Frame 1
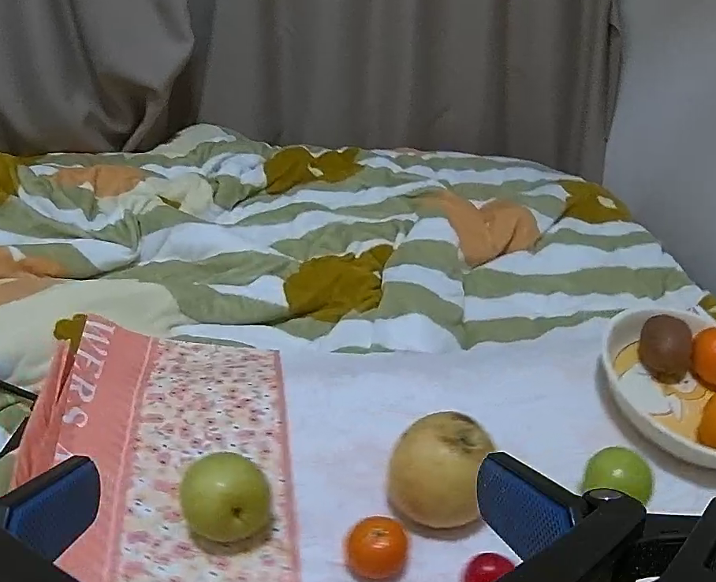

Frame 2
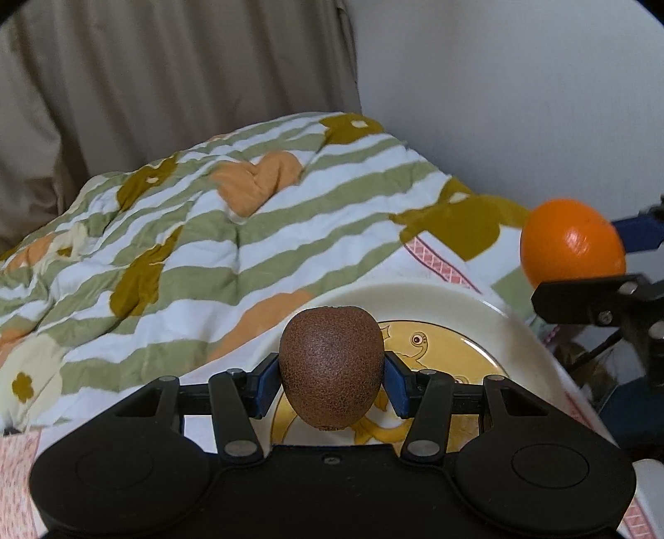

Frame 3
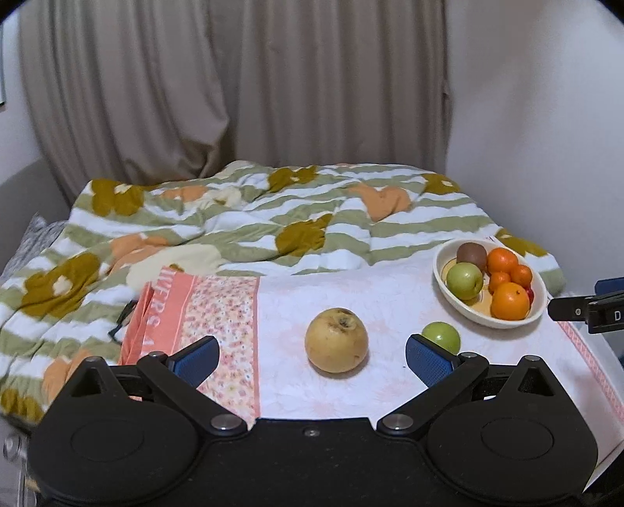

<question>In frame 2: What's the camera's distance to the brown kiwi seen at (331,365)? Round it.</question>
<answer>about 0.13 m</answer>
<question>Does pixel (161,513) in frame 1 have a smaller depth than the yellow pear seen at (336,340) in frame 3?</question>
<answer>no</answer>
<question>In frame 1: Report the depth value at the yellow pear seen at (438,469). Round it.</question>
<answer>about 0.32 m</answer>
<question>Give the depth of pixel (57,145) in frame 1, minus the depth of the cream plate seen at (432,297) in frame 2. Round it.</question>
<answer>1.06 m</answer>
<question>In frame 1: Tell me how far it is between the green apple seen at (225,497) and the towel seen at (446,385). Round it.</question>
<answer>about 0.21 m</answer>
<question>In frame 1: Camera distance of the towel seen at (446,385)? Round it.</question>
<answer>about 0.46 m</answer>
